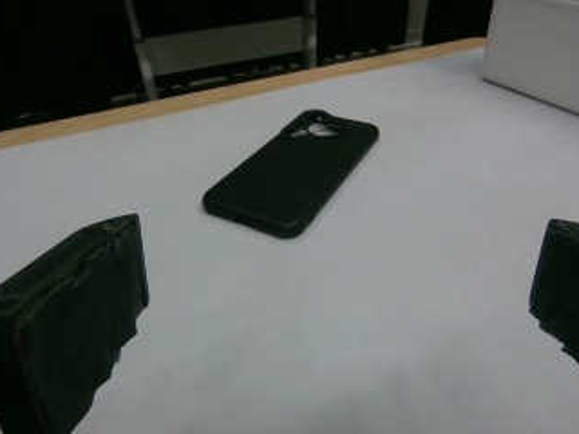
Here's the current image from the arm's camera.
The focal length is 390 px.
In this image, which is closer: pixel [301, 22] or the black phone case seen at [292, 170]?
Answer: That's the black phone case seen at [292, 170].
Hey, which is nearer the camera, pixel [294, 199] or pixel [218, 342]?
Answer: Pixel [218, 342], by the look of it.
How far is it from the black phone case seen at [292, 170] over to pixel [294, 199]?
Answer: roughly 3.6 centimetres
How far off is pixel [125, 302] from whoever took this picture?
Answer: About 8.0 centimetres.
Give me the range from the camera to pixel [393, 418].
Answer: About 16.0 centimetres.
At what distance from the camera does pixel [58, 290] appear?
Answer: About 6.2 centimetres from the camera.
